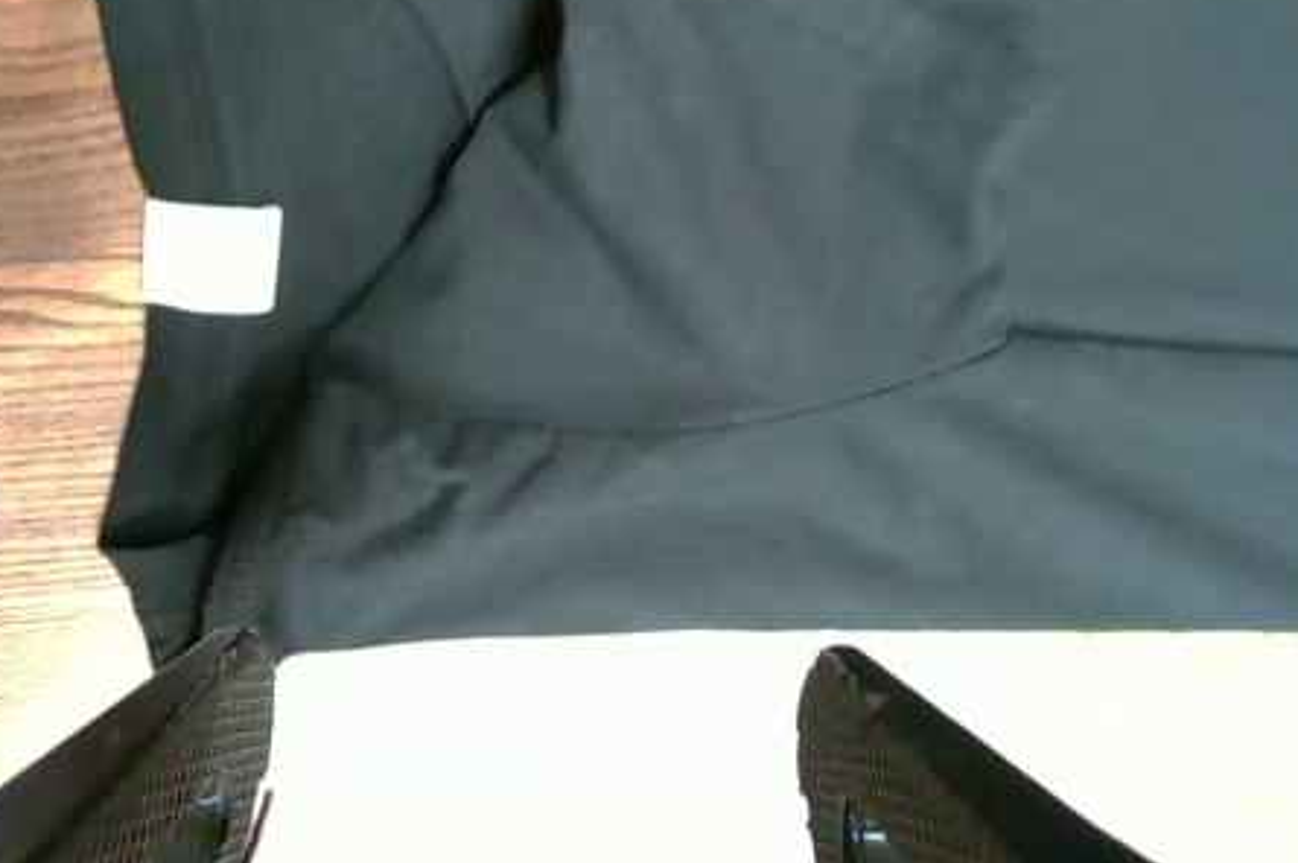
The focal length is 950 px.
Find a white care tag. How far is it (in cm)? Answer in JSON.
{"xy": [211, 243], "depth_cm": 24.3}
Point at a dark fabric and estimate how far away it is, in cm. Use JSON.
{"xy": [911, 307], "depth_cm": 27.9}
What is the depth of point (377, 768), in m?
0.312
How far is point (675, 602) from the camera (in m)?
0.302
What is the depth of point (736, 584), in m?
0.304
